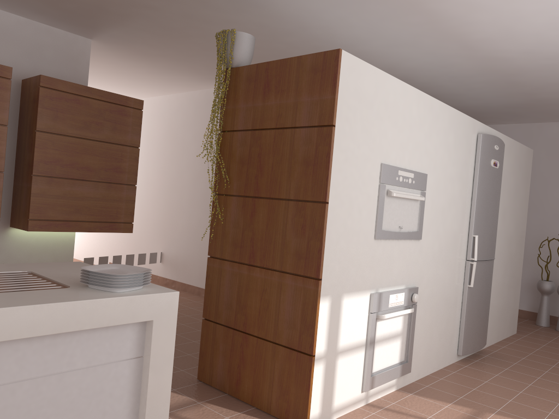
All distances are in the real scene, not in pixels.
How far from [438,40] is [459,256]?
169cm

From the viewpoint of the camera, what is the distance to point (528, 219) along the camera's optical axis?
20.3 feet

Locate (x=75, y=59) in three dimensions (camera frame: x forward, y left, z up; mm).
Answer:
(4243, 1787, 1318)

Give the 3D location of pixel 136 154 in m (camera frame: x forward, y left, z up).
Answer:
(4.34, 1.28, 0.50)

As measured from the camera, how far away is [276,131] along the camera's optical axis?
276cm

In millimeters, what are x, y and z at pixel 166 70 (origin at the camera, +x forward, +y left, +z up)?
(5165, 1203, 1488)

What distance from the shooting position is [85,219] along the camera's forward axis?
4028 mm

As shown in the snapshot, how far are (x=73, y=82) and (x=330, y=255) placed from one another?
9.83ft

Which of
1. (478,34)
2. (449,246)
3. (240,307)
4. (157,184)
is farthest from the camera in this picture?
(157,184)

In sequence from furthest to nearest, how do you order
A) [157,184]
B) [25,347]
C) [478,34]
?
1. [157,184]
2. [478,34]
3. [25,347]

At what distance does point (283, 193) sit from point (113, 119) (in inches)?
84.8

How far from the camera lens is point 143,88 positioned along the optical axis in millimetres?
6149

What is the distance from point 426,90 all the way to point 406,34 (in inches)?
65.3

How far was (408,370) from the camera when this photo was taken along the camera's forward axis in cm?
330

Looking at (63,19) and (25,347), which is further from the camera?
(63,19)

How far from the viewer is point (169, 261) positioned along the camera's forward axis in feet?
20.4

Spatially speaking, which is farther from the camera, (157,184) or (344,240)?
(157,184)

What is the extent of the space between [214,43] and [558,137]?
14.7 feet

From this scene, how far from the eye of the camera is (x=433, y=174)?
11.3ft

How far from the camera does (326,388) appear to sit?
2622mm

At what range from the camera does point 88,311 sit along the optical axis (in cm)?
161

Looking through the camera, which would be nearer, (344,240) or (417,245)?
(344,240)

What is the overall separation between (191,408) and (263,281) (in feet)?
2.63
